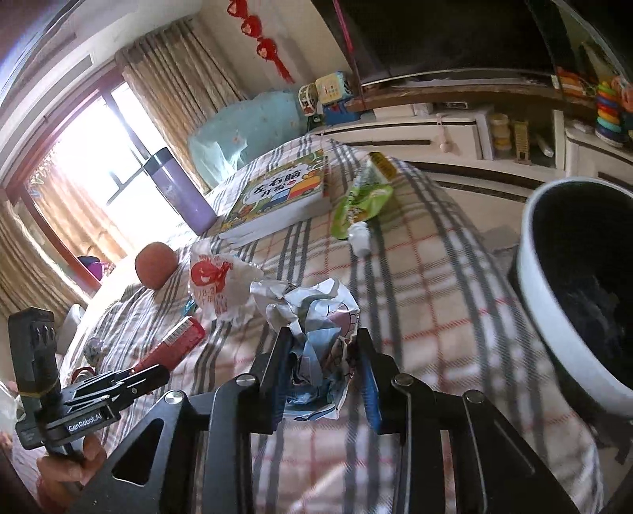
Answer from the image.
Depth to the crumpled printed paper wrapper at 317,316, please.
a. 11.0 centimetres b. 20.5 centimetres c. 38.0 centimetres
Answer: a. 11.0 centimetres
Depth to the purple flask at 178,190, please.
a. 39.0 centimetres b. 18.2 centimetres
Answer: a. 39.0 centimetres
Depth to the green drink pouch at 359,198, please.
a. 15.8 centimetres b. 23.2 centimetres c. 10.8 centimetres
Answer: b. 23.2 centimetres
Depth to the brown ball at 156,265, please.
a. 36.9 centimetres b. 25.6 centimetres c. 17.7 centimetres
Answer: a. 36.9 centimetres
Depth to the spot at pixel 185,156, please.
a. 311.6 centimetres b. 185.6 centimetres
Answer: b. 185.6 centimetres
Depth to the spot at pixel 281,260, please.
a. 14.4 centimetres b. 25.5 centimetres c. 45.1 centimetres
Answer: b. 25.5 centimetres
